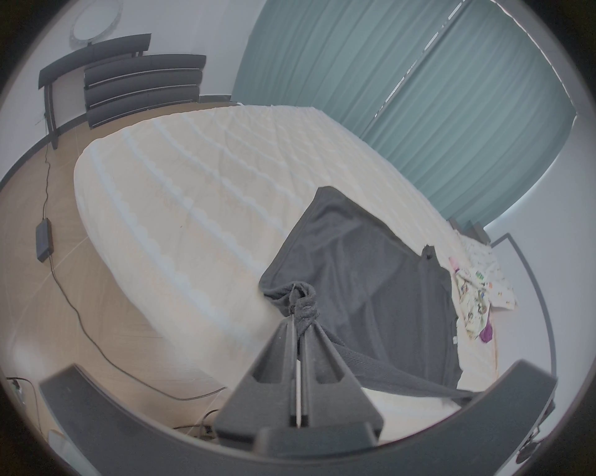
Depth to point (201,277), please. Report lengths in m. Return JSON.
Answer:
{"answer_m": 0.167}
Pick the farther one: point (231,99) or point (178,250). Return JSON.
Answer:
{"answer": "point (231,99)"}
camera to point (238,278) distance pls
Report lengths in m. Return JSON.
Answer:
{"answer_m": 0.186}
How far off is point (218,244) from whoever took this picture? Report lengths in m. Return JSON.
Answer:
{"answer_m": 0.196}
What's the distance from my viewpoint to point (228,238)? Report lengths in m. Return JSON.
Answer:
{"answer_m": 0.207}
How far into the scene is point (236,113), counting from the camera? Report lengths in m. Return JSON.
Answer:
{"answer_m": 0.416}
